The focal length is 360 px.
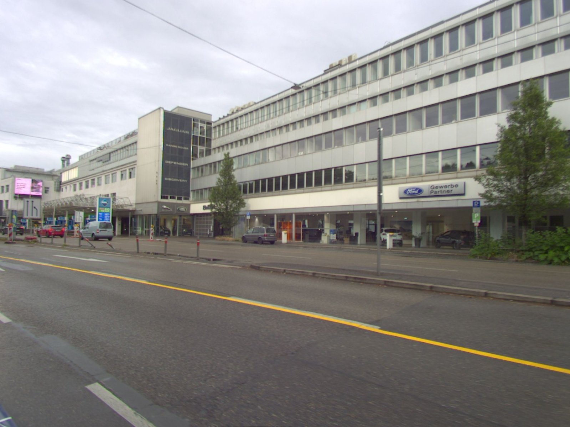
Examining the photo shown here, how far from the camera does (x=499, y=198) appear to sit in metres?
21.3

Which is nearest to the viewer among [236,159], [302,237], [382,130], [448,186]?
[382,130]

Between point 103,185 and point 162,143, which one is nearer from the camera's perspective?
point 162,143

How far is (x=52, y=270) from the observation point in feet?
34.9

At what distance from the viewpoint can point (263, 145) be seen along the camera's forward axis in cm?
4207

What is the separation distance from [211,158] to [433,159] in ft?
104

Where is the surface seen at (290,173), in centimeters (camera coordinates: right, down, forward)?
(55, -421, 3824)

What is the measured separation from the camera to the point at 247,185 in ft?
156

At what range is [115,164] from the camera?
2545 inches

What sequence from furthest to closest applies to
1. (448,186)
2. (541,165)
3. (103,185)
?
(103,185) → (448,186) → (541,165)

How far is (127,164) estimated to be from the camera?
60.7m

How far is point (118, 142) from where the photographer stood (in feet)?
213

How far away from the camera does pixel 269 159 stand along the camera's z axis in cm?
4210

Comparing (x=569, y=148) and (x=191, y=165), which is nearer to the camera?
(x=569, y=148)

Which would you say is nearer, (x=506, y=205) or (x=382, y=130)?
(x=382, y=130)

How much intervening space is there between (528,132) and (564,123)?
3986mm

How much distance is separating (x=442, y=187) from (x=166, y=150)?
132 ft

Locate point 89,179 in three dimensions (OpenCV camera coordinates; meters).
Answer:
(-42.98, -7.16, 74.98)

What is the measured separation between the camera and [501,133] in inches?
945

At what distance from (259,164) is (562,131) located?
2873 cm

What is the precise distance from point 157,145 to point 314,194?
28.7 meters

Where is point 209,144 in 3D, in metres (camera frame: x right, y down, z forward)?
(-12.50, -11.12, 57.83)

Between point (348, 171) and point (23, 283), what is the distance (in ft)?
99.3
